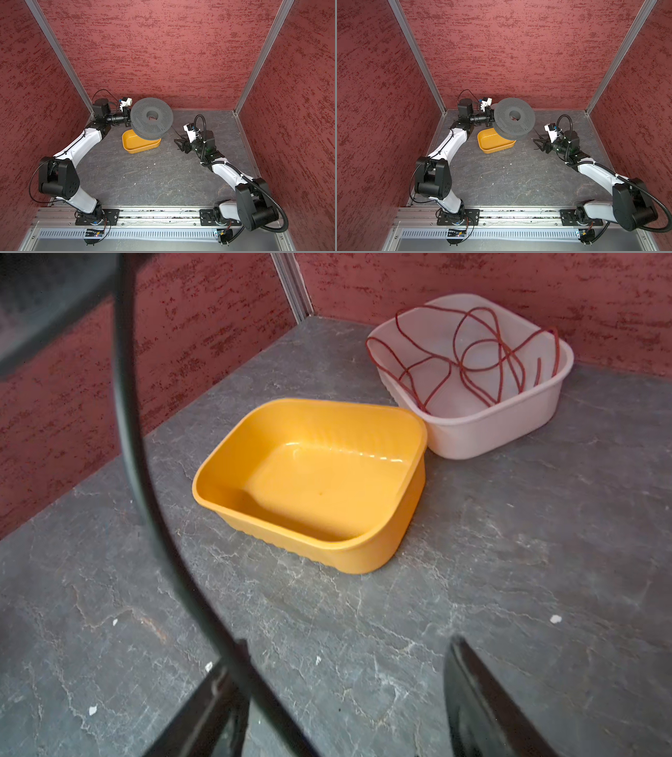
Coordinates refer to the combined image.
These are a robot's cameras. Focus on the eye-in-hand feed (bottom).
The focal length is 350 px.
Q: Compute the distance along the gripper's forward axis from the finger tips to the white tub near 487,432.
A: The white tub near 487,432 is 0.251 metres ahead.
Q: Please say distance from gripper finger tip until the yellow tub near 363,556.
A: roughly 0.195 metres
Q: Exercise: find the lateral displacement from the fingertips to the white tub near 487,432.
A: Just about 0.143 metres to the right.
